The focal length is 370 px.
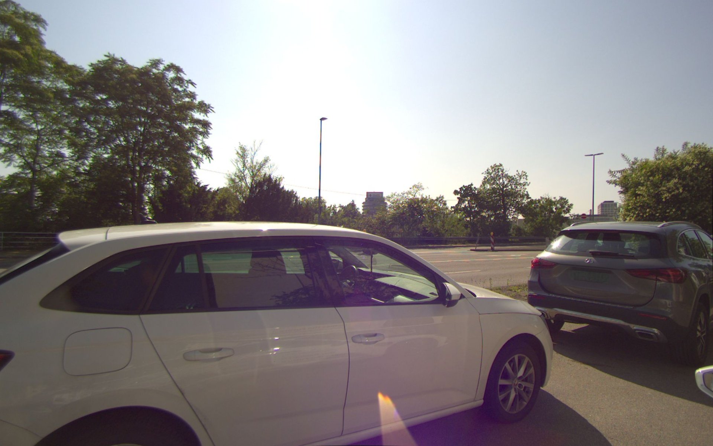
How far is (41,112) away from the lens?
85.1 feet

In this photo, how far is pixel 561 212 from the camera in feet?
191

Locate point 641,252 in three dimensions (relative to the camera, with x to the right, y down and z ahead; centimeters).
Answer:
(320, 30, 414)

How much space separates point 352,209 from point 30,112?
24.4 metres

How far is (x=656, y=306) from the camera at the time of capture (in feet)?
12.6

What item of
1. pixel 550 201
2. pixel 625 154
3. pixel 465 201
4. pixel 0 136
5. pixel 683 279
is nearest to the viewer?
pixel 683 279

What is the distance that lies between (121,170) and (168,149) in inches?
196

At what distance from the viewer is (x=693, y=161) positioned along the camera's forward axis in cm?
1091

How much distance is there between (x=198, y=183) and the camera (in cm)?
3000

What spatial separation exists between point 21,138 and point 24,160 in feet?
5.44

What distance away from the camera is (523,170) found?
4925cm

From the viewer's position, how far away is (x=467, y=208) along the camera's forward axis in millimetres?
44819

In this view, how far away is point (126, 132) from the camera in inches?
1076

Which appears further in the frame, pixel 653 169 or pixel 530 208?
pixel 530 208

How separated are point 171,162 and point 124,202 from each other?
4.73m

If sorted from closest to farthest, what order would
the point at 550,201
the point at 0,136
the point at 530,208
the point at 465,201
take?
1. the point at 0,136
2. the point at 465,201
3. the point at 530,208
4. the point at 550,201

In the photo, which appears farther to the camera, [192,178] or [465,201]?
[465,201]

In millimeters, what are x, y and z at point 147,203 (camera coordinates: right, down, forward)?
(-18149, -1793, 31376)

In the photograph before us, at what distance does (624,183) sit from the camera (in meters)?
12.3

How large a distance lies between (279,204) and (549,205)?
44354 mm

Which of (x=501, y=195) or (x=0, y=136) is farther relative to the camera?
(x=501, y=195)

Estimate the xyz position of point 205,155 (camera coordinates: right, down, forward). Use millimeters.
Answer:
(-11742, -5148, 27848)

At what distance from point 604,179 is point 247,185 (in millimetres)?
26530
